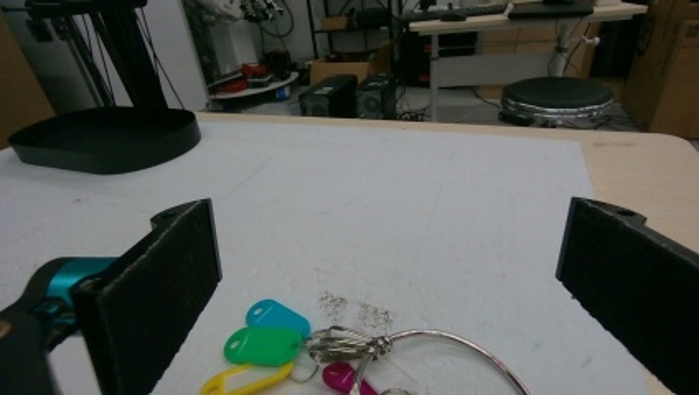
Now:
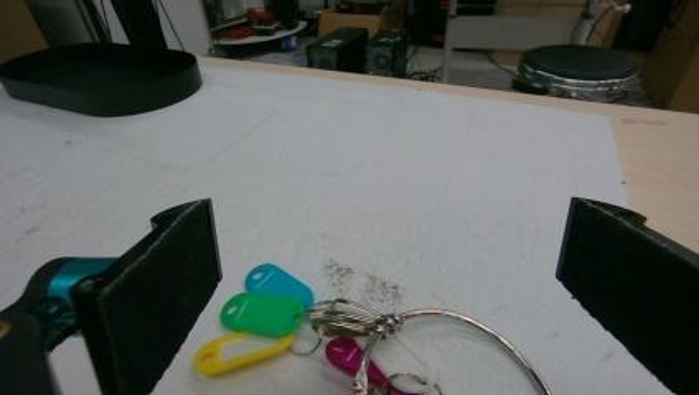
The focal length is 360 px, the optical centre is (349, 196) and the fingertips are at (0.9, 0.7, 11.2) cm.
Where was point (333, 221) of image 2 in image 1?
[327, 256]
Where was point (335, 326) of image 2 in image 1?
[331, 352]
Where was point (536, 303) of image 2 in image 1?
[518, 318]
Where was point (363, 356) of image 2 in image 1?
[356, 375]
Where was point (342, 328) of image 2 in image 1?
[337, 353]
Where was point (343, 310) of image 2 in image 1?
[338, 336]
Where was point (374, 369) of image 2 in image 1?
[367, 388]
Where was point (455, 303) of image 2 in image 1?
[443, 323]
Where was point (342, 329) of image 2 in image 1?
[337, 355]
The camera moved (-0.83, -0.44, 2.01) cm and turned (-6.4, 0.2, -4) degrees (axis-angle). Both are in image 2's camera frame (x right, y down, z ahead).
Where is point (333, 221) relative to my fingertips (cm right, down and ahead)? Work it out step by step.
In image 1: (327, 256)
Lens distortion: small
Without the rotation = (327, 256) rotated by (6.4, -0.2, 4) degrees = (323, 214)
Shift in x = 323 - 333 = -10 px
Pixels from centre = 323 - 349 = -26 px
Depth = (focal length * move right - pixels from centre * move ahead) / shift = (360 * (-0.83) - (-26) * 2.01) / (-10) = (-298.8 - (-52.26)) / (-10) = -246.54 / (-10) = 24.7 cm
Right of the camera = (x - centre x) * depth / focal length = (333 - 349) * 24.7 / 360 = -1.1 cm
Down from the camera = (y - centre y) * depth / focal length = (221 - 196) * 24.7 / 360 = 1.7 cm
Offset = (right, down, depth) - fingertips = (-1.1, 1.7, 24.7) - (0.9, 0.7, 11.2) = (-2.0, 1.0, 13.5) cm
Between the fingers? no
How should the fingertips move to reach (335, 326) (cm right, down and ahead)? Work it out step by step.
In image 1: (331, 352)
Lens distortion: small
Without the rotation = (331, 352) rotated by (6.4, -0.2, 4) degrees = (321, 305)
Shift in y = 305 - 326 = -21 px
Pixels from centre = 305 - 196 = 109 px
Depth = (focal length * move down - pixels from centre * move ahead) / shift = (360 * (-0.44) - 109 * 2.01) / (-21) = (-158.4 - 219.09) / (-21) = -377.49 / (-21) = 18.0 cm
Right of the camera = (x - centre x) * depth / focal length = (335 - 349) * 18.0 / 360 = -0.7 cm
Down from the camera = (y - centre y) * depth / focal length = (326 - 196) * 18.0 / 360 = 6.5 cm
Offset = (right, down, depth) - fingertips = (-0.7, 6.5, 18.0) - (0.9, 0.7, 11.2) = (-1.6, 5.8, 6.8) cm
Between the fingers? no
